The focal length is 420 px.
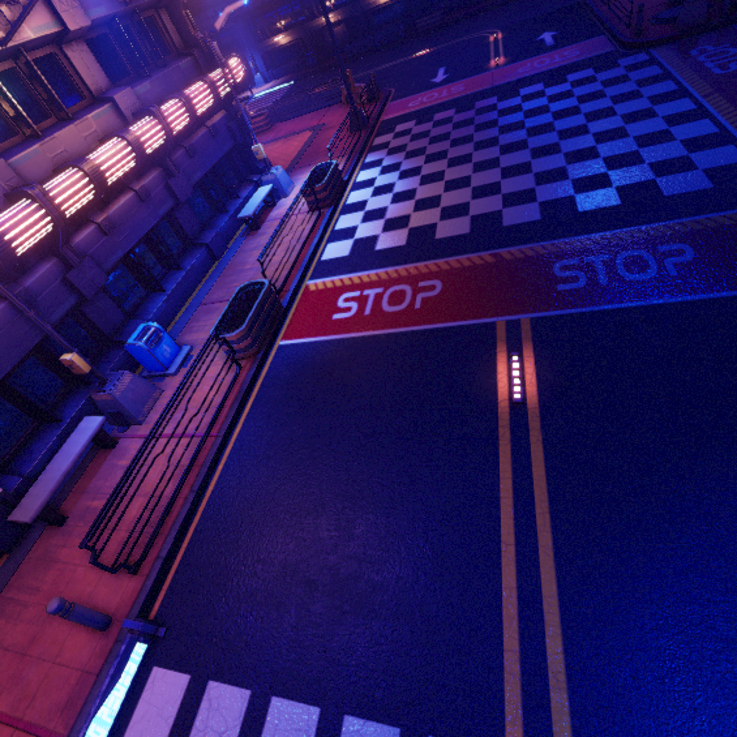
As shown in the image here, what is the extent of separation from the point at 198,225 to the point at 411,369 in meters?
10.9

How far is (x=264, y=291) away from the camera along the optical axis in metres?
10.8

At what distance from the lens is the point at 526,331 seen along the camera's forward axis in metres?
8.46

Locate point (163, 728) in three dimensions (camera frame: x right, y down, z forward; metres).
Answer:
(-2.77, 4.86, 5.61)

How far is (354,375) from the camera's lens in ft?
30.0

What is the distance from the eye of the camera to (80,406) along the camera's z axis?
1015 cm

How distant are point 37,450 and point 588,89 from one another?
21.0 metres

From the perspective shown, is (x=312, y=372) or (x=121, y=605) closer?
(x=121, y=605)

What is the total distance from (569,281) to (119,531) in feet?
34.3

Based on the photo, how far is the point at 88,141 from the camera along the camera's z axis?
10.8 metres

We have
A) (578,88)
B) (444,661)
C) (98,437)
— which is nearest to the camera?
(444,661)

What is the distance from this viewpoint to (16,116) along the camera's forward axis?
9.55 meters

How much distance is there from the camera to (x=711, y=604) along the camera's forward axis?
481 centimetres

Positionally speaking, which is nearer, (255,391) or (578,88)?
(255,391)

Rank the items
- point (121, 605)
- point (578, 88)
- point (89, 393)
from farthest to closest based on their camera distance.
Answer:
point (578, 88) → point (89, 393) → point (121, 605)

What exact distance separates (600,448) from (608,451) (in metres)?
0.11

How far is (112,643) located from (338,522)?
3.92 metres

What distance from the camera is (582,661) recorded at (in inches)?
189

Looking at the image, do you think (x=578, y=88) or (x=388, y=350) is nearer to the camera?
(x=388, y=350)

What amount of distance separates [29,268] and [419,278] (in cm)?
922

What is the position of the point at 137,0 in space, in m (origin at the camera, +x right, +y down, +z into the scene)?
(-7.12, -11.34, 12.65)

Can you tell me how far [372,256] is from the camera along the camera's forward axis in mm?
12347

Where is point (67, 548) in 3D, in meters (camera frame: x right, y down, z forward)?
(-5.88, 3.50, 8.03)
